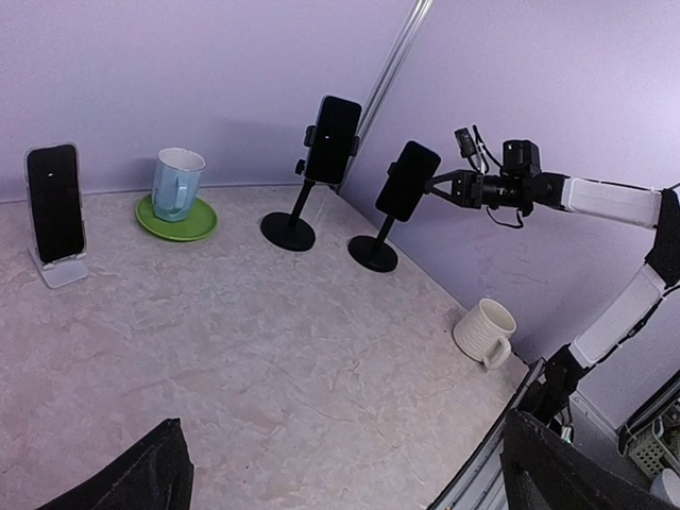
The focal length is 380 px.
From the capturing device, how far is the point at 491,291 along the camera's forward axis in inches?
33.14

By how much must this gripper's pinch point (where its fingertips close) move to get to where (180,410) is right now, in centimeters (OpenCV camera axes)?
(-17.8, 11.9, 26.7)

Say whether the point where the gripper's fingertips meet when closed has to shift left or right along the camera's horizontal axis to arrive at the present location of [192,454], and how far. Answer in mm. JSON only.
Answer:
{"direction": "left", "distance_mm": 154}

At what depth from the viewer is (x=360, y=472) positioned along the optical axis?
39.1 cm

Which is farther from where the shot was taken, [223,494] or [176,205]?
[176,205]

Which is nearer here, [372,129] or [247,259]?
[247,259]

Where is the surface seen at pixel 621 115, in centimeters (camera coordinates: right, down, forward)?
(56.9, -28.5, 57.8)

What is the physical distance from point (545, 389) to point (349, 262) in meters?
0.447

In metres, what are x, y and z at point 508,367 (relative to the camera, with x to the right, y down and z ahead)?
(0.338, 0.225, 0.687)

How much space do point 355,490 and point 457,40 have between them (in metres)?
0.935

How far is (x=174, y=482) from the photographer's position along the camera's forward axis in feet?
0.270

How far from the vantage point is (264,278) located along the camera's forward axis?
607mm

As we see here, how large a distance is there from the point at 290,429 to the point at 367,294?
0.335 m

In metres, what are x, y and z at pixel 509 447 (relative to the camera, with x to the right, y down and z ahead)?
(0.047, 0.053, 0.088)

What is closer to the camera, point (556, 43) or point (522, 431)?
point (522, 431)

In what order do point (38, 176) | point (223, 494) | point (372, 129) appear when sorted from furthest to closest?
point (372, 129)
point (38, 176)
point (223, 494)

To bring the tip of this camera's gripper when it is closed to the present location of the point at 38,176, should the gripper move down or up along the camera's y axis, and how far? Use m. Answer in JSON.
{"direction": "up", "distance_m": 0.145}

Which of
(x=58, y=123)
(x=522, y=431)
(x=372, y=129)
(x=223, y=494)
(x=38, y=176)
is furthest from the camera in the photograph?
(x=372, y=129)

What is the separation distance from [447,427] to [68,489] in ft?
1.603

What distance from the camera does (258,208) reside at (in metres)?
0.775

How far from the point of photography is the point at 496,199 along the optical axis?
626mm

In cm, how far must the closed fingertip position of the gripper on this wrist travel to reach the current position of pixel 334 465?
34.8

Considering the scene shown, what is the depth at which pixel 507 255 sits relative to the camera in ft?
2.637

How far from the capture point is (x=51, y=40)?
1.237 feet

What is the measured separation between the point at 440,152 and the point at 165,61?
648 millimetres

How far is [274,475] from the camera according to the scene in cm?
34.8

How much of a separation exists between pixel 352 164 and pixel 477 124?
0.393 metres
